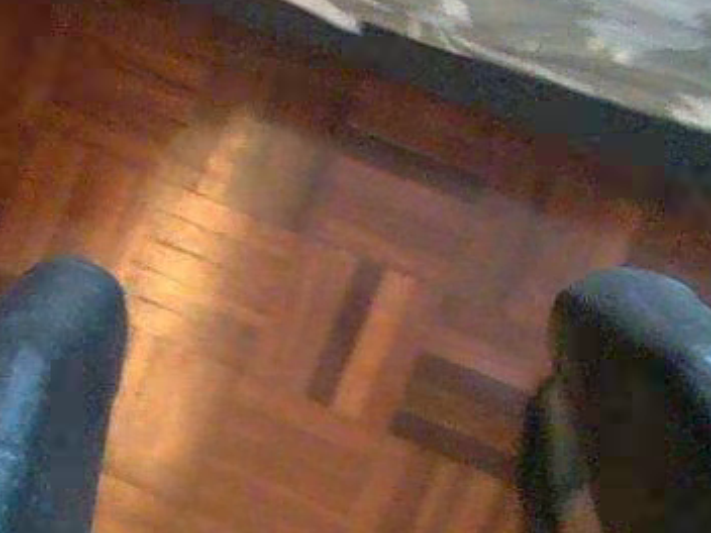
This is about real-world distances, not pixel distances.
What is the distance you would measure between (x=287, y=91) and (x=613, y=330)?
0.59 metres

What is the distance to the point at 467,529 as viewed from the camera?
659mm

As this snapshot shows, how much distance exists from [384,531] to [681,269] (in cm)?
31.5

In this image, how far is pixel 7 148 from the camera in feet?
2.12

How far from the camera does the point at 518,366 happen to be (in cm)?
66.2

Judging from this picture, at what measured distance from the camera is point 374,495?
0.66 m

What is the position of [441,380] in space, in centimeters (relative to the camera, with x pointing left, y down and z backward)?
(-6.6, 9.1, -66.0)

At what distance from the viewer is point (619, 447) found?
0.09 m

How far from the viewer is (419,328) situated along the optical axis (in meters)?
0.66

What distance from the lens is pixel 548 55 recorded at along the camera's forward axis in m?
0.48

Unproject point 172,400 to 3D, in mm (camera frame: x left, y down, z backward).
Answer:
(150, 109, -649)

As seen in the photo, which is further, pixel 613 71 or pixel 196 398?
pixel 196 398

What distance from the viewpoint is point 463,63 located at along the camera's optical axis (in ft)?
1.83

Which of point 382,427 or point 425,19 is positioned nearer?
point 425,19

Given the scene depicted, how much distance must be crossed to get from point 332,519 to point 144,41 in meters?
0.42

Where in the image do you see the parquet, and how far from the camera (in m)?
[297, 283], 0.656 m

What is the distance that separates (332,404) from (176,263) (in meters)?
0.17

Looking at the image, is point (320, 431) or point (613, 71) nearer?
point (613, 71)
